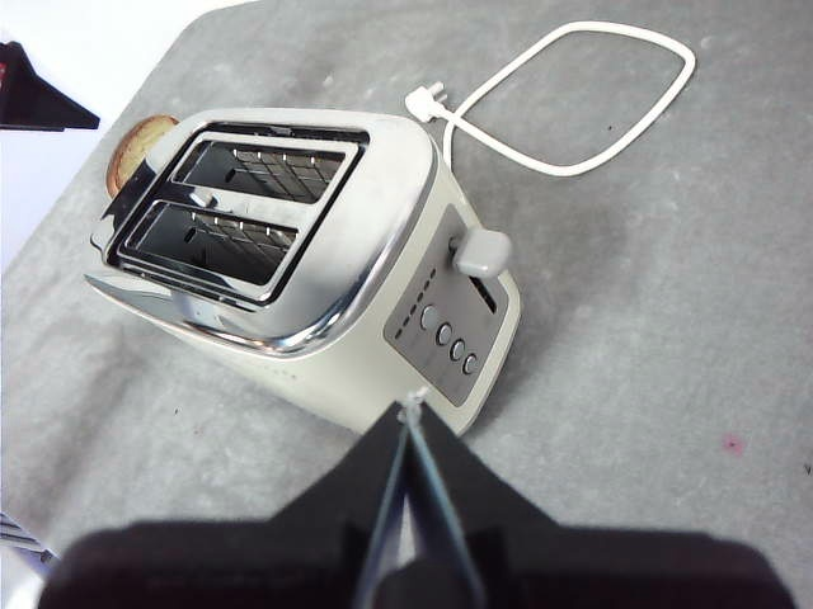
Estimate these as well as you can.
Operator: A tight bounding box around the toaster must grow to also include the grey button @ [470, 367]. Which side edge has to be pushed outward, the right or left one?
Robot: right
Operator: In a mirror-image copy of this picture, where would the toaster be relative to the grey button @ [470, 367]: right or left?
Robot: right
